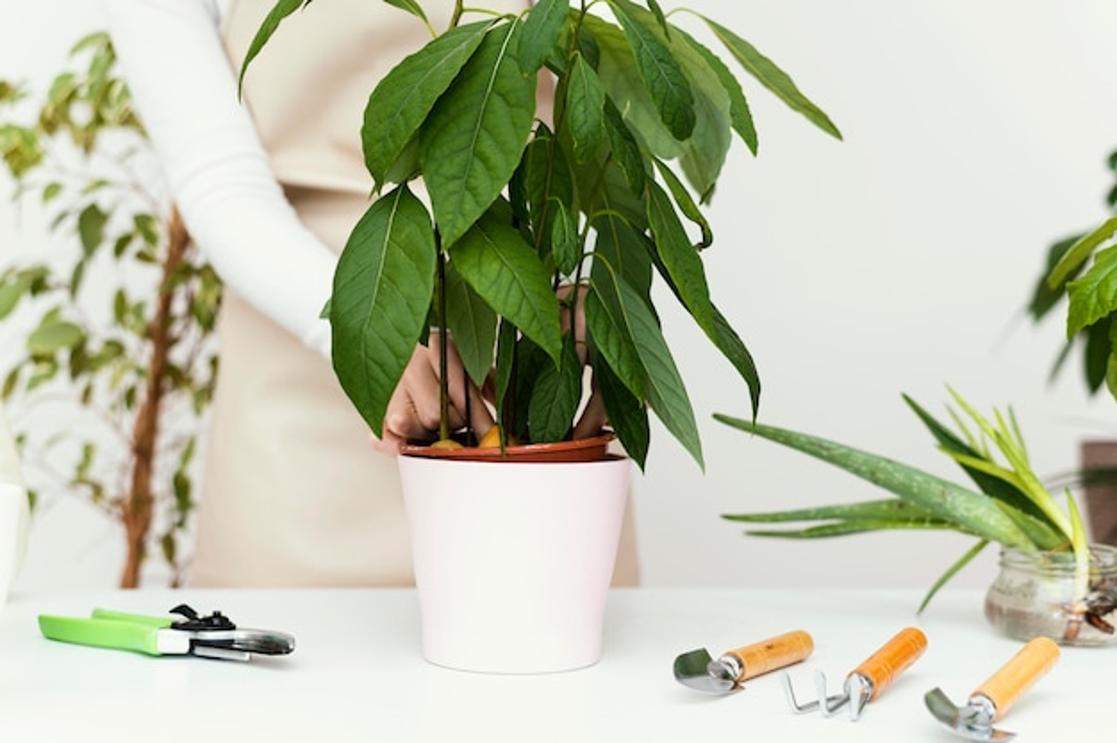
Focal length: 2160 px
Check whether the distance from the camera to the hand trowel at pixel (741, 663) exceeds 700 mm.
yes
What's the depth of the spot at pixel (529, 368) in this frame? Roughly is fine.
161 cm
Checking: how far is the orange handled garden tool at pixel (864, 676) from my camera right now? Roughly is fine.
148 cm
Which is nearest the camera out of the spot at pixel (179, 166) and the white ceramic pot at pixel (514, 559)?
the white ceramic pot at pixel (514, 559)
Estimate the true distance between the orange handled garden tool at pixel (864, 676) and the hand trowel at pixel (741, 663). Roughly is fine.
9 cm
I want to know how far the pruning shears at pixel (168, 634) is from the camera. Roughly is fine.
158 cm
